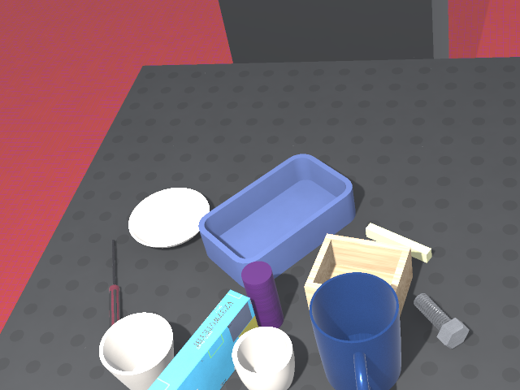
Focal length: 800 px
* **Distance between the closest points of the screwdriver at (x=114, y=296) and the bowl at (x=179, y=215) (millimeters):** 25 millimeters
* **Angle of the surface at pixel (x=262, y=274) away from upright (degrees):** 90 deg
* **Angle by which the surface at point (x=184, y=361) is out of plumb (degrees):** 90 deg
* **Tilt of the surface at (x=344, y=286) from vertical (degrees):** 1 deg
